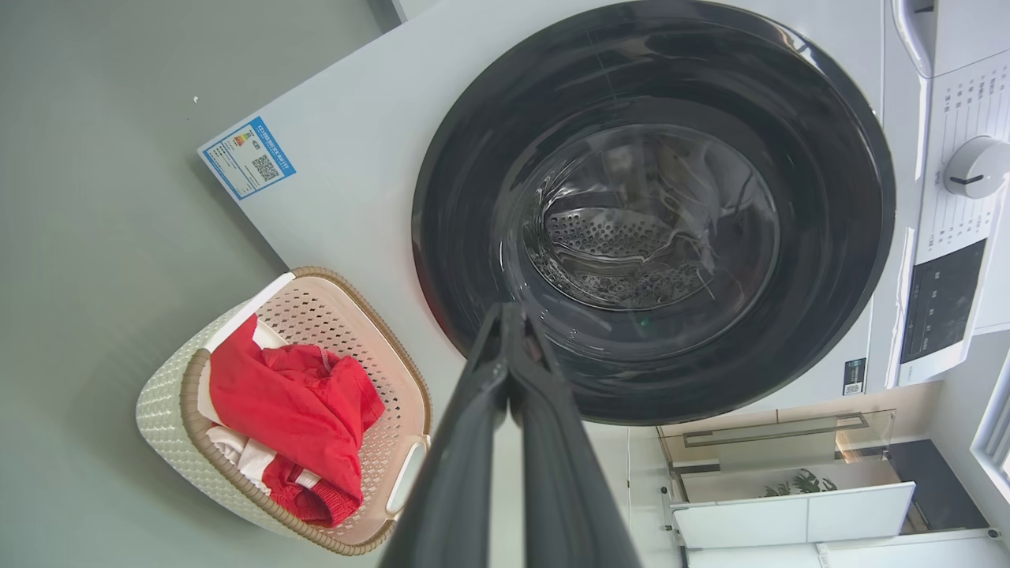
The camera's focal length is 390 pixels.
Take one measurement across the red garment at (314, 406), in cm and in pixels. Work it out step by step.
Real size ≈ 15.6 cm
Opposite edges: (260, 442), (366, 373)
Size in the image = sqrt((366 - 260)^2 + (442 - 373)^2) = 126 px
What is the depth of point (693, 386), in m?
0.502
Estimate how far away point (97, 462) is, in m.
0.340
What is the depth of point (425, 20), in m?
0.356
